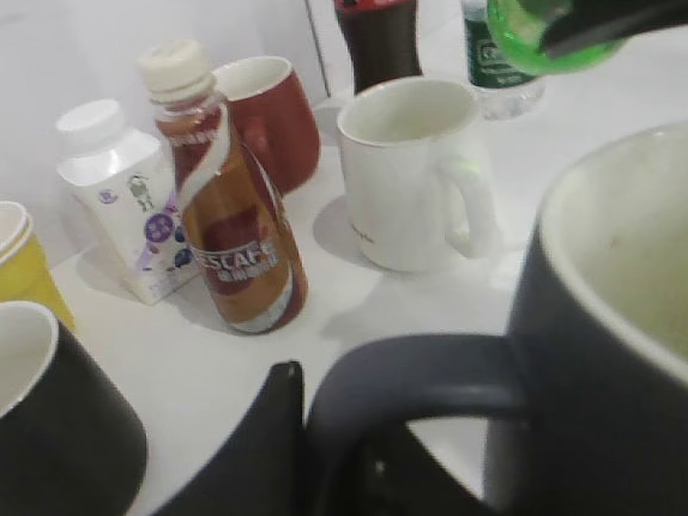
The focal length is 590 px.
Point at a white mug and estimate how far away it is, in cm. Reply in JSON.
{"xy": [414, 174], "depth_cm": 31.6}
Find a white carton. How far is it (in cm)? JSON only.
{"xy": [120, 198], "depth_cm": 35.3}
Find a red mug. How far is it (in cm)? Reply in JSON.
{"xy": [271, 114], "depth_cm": 43.1}
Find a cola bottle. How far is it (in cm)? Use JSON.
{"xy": [378, 30], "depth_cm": 42.7}
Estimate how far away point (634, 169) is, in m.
0.10
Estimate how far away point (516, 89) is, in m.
0.47
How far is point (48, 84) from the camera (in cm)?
41.6
